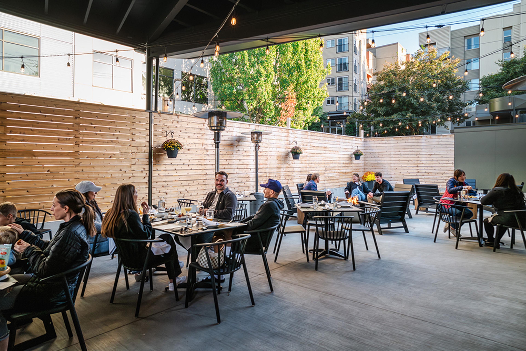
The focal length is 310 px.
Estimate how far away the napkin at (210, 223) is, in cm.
383.8
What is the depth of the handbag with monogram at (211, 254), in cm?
341.0
